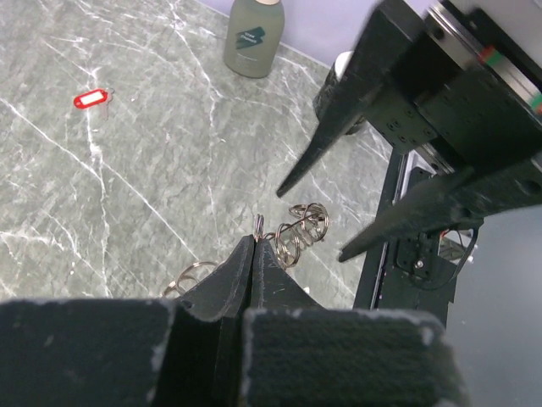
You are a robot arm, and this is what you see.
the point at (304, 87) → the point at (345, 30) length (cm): 14.2
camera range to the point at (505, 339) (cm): 51.8
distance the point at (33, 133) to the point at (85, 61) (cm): 14.8
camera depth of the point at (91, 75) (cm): 51.4
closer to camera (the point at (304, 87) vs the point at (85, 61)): point at (85, 61)
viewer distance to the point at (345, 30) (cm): 63.2
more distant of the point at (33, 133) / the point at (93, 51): point at (93, 51)
